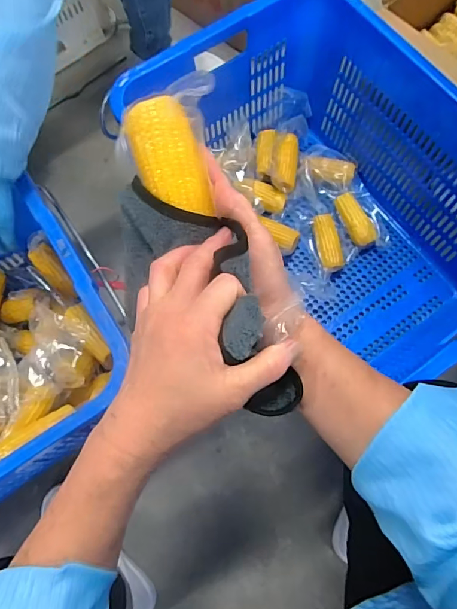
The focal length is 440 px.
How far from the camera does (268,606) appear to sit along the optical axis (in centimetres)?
70.6

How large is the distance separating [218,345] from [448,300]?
2.310 ft

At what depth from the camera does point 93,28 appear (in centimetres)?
102.4

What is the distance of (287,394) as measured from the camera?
32.3cm

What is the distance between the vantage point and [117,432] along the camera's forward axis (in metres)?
0.277

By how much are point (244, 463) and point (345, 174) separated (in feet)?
1.902

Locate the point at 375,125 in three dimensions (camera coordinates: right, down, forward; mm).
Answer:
(266, -322, 800)

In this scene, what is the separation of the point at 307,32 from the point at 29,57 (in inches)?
18.44

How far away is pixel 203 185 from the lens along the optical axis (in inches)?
13.16

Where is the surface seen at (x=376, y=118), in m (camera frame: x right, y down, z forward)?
(0.263, -0.331, 0.788)

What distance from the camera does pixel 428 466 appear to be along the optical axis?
11.27 inches

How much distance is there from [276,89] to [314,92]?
7.5cm

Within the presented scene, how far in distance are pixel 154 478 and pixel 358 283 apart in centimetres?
52.3

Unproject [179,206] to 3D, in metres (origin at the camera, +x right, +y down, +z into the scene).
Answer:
(-0.037, -0.073, 0.332)

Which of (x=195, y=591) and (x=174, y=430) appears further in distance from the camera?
(x=195, y=591)

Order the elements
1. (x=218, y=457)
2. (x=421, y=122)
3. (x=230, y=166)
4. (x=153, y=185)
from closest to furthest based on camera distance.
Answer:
(x=153, y=185)
(x=421, y=122)
(x=218, y=457)
(x=230, y=166)

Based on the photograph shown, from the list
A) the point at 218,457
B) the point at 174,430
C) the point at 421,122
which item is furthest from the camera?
the point at 218,457

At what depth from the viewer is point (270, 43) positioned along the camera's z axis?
2.499 feet

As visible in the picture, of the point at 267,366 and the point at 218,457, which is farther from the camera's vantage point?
the point at 218,457

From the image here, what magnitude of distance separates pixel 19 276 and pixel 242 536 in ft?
2.068

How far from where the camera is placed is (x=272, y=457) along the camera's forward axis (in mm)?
784

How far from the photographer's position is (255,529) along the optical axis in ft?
2.474

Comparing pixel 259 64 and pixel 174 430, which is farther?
pixel 259 64
